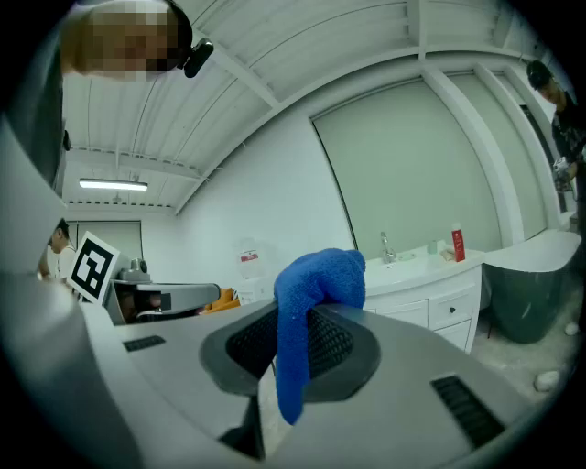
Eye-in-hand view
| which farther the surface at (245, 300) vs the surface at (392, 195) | surface at (245, 300) |
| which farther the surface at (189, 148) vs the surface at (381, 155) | surface at (189, 148) |
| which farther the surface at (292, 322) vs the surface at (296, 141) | surface at (296, 141) |
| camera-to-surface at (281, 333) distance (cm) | 8.6 |
